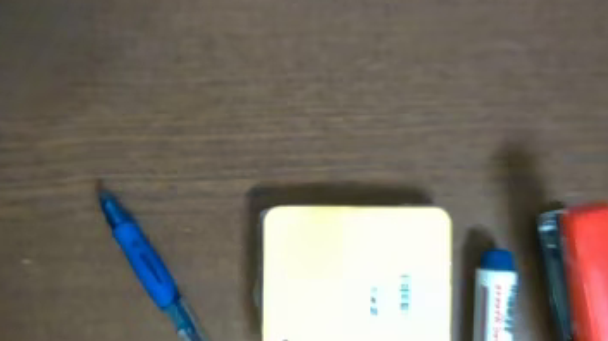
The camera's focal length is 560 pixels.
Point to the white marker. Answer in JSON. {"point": [493, 317]}
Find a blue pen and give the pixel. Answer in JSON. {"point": [188, 326]}
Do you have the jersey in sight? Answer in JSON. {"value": false}
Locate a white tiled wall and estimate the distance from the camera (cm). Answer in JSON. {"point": null, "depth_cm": null}
